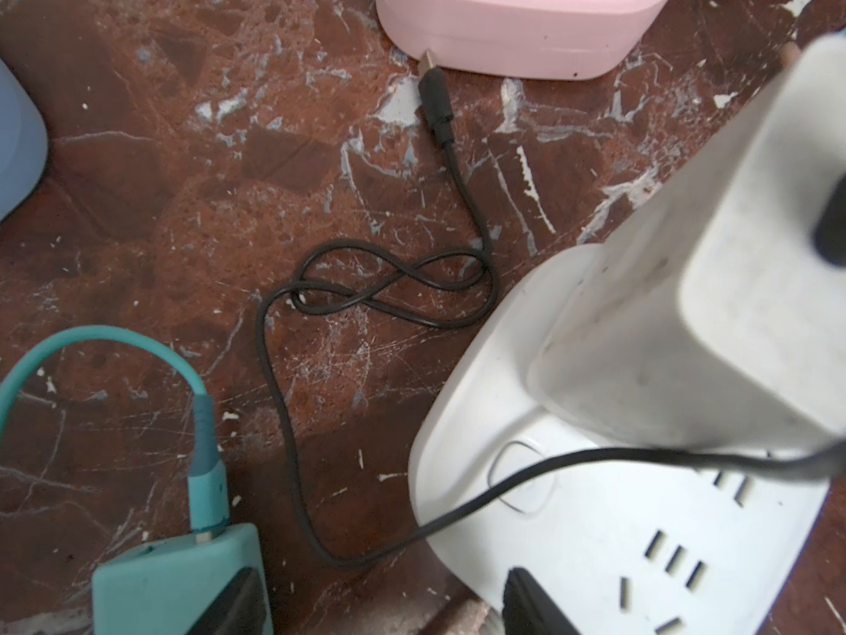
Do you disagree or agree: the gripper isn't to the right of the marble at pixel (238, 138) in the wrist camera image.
disagree
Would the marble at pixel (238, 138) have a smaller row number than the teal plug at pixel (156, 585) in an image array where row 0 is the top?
yes
